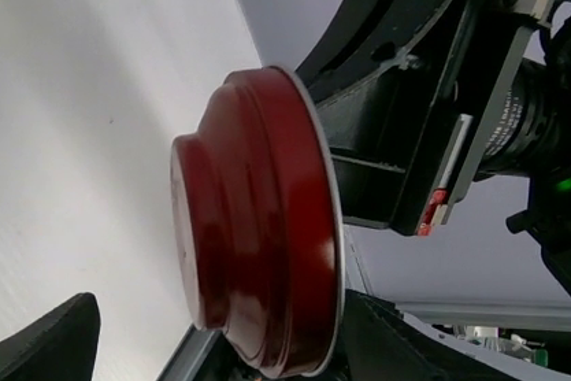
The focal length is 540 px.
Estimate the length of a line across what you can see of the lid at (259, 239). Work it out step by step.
Physical size ~ 8.4 cm
Endpoints: (239, 71), (276, 379)
Size in the image = sqrt((276 - 239)**2 + (379 - 71)**2) = 310 px
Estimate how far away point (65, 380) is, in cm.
12.0
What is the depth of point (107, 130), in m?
0.405
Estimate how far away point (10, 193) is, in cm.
33.4
